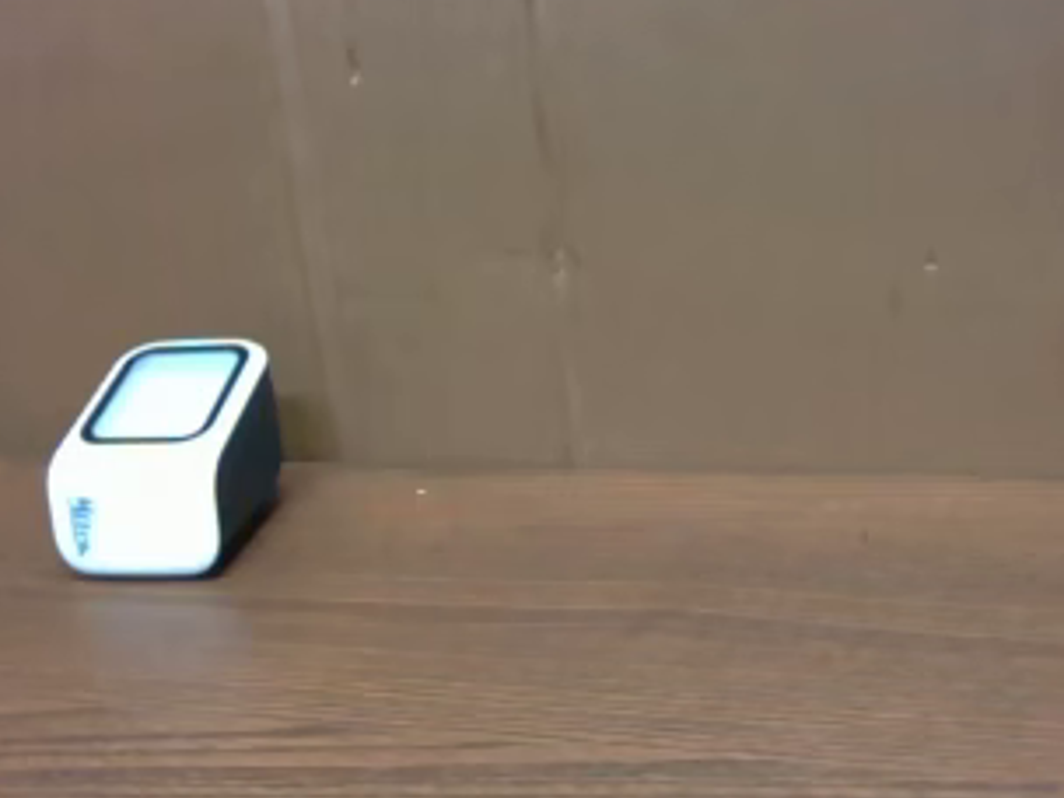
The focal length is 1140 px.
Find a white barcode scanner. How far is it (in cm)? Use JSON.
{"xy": [162, 463], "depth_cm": 54.9}
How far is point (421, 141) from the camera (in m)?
0.602
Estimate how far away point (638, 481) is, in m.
0.638
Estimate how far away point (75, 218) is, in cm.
67.8
